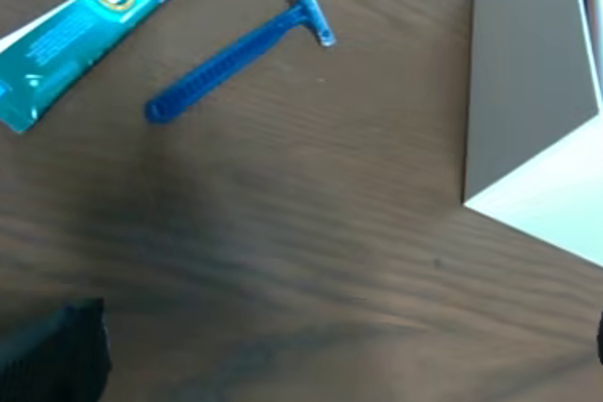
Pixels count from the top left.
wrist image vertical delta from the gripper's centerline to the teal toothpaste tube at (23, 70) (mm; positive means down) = -10
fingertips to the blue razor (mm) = 174
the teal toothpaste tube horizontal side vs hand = left
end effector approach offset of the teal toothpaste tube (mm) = 112
